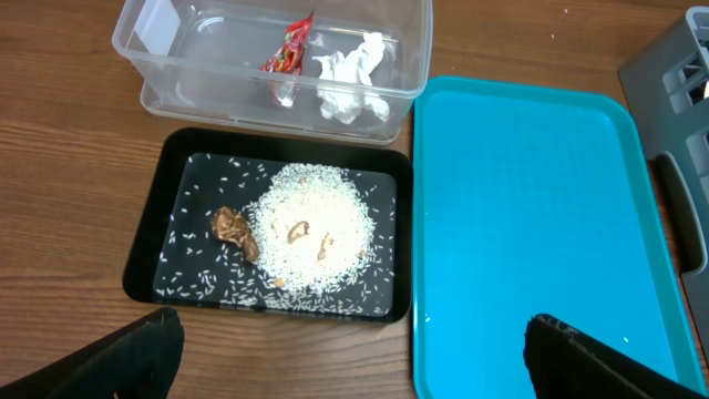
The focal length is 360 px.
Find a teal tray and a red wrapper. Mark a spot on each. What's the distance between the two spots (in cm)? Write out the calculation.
Teal tray: pixel (540, 237), depth ≈ 42.0 cm
Red wrapper: pixel (284, 62), depth ≈ 42.2 cm
Gap across the image ≈ 36.4 cm
Depth gap = 42.2 - 42.0 = 0.2 cm
Straight-line distance = √(gap across the image² + depth gap²) = √(36.4² + 0.2²) = 36.4 cm
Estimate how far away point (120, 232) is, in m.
0.380
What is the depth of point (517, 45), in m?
0.535
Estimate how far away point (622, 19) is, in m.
0.581
